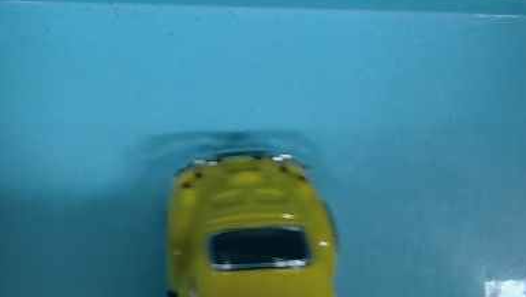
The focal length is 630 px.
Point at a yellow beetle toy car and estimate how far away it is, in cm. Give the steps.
Pixel: (252, 231)
Endpoints: (168, 271), (334, 268)
Span in pixels = sqrt((334 - 168)^2 + (271 - 268)^2) = 166 px
True span ≈ 4.3 cm
Distance = focal length * true span / span in pixels = 630 * 4.3 / 166 = 16.3 cm
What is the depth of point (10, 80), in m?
0.195
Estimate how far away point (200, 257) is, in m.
0.150
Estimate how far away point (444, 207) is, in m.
0.189
